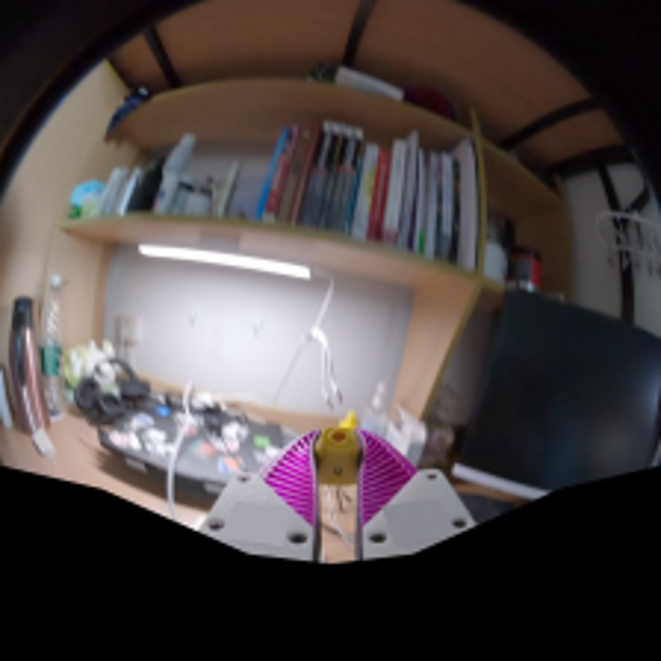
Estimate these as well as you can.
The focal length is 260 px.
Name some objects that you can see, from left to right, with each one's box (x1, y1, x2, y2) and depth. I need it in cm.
- book: [212, 159, 239, 218], 37.1 cm
- book: [257, 127, 289, 218], 39.7 cm
- book: [263, 127, 301, 221], 39.8 cm
- book: [277, 127, 313, 224], 41.1 cm
- book: [289, 124, 322, 224], 39.9 cm
- book: [298, 121, 336, 227], 40.8 cm
- book: [328, 127, 363, 233], 41.0 cm
- book: [351, 142, 381, 239], 43.3 cm
- clear plastic bottle: [360, 381, 390, 437], 54.8 cm
- book: [369, 150, 392, 242], 43.2 cm
- book: [384, 139, 407, 245], 39.1 cm
- book: [398, 130, 419, 248], 40.0 cm
- book: [410, 148, 428, 254], 43.1 cm
- book: [425, 150, 440, 260], 43.6 cm

